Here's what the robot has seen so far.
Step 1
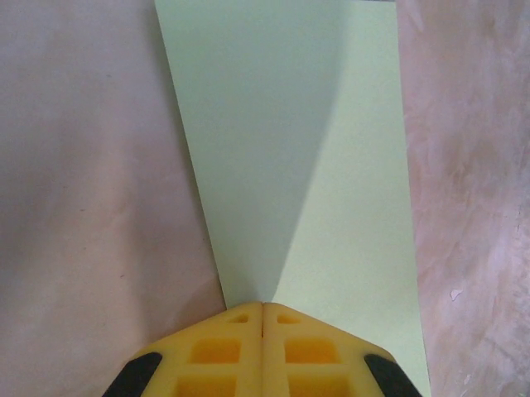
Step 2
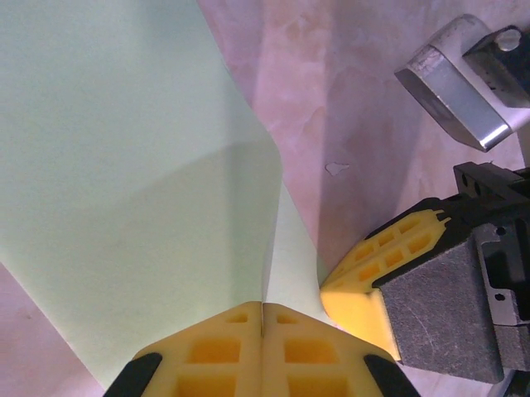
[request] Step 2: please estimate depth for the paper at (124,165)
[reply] The camera is 109mm from the paper at (124,165).
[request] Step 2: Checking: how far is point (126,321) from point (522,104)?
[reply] Somewhere around 143mm.
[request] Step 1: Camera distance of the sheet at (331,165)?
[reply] 110mm.
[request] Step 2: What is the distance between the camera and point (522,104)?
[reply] 98mm, roughly.
